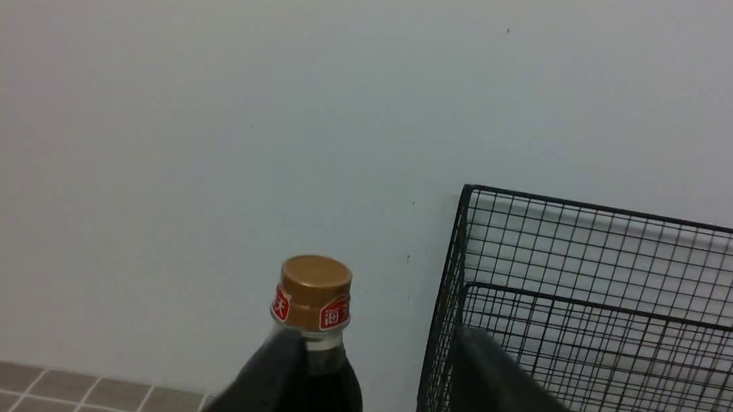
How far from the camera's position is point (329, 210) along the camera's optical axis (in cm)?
49.4

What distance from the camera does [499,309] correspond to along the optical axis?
0.51 m

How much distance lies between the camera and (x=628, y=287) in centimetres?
50.4

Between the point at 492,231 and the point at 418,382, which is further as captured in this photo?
the point at 418,382

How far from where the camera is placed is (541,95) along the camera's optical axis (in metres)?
0.45

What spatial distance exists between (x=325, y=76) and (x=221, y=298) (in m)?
0.21

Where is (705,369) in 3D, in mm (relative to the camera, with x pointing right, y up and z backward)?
(290, -141, -526)

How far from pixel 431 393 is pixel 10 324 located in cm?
36.6

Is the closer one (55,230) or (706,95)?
(706,95)

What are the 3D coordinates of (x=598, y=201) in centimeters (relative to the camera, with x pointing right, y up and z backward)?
(18.0, 0.3, -48.0)

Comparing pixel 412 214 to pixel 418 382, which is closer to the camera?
pixel 412 214

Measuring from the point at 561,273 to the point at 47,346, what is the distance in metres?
0.45

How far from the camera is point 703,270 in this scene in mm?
495

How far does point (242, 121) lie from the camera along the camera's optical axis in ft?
1.55

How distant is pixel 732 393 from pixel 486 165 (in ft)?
0.99

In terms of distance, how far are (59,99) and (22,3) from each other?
2.75 inches

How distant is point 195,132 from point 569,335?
0.35 meters

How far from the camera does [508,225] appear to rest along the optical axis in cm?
49.1

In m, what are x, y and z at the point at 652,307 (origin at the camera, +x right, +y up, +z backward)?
(0.236, -0.084, -0.508)

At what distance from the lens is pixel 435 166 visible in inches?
18.81

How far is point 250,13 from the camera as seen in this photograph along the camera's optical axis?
0.44m
